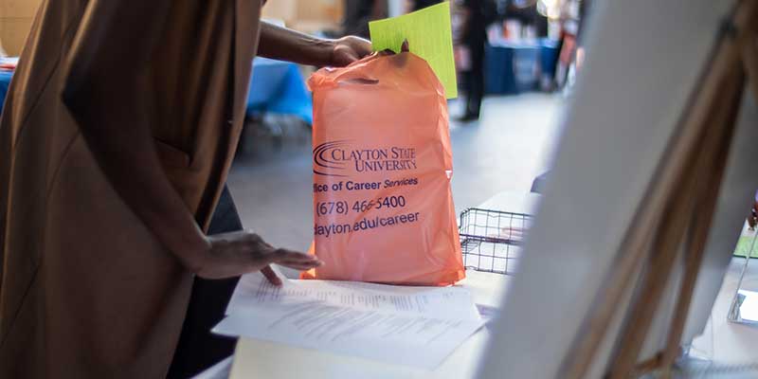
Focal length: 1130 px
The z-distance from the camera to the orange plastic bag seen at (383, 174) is 161 cm.
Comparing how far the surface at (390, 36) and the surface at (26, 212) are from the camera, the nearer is the surface at (26, 212).
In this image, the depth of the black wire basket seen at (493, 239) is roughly 177 cm.
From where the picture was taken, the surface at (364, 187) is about 160 cm away.
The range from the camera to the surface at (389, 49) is 164 cm.
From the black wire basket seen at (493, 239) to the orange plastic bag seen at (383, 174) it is 26 cm.
